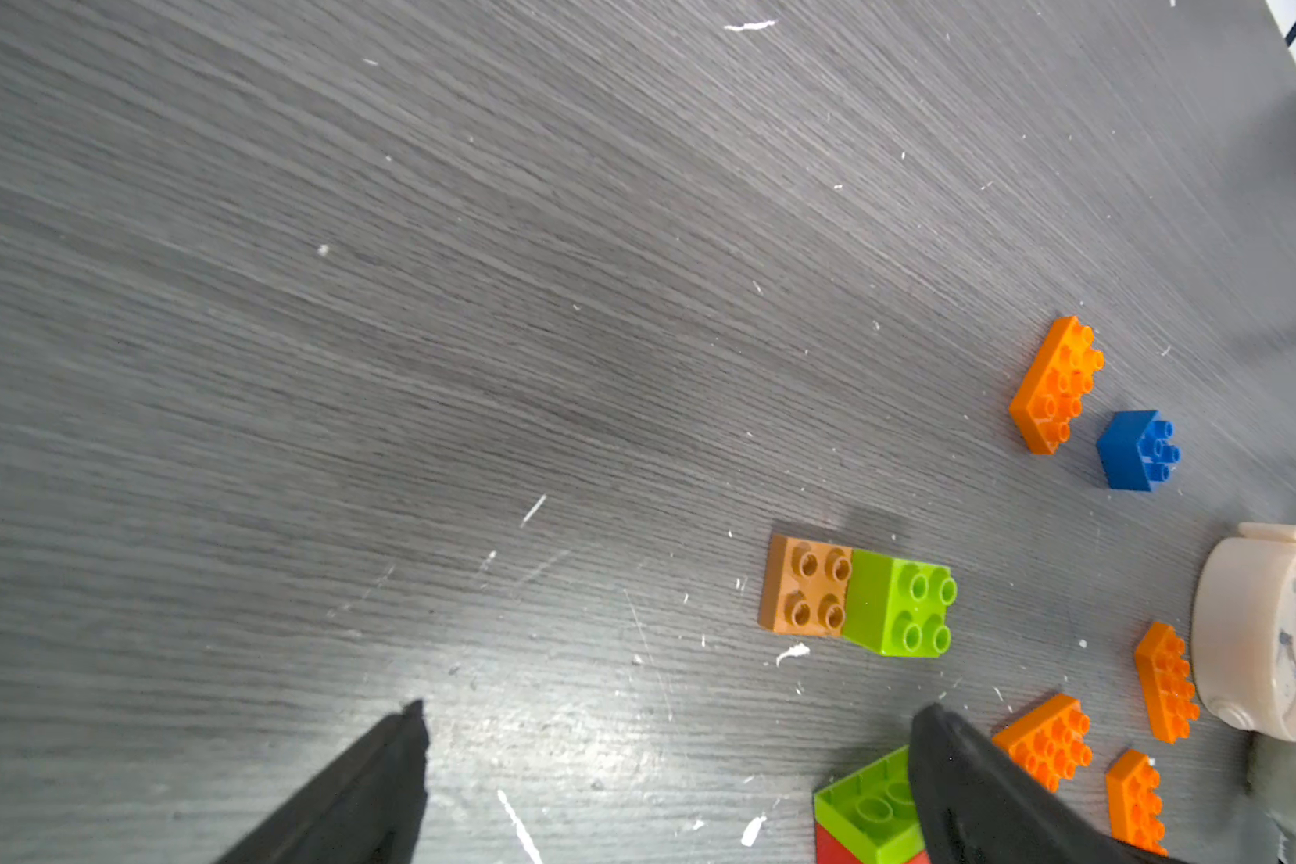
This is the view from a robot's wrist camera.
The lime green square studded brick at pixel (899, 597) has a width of 4 cm.
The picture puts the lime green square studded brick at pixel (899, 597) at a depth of 18 cm.
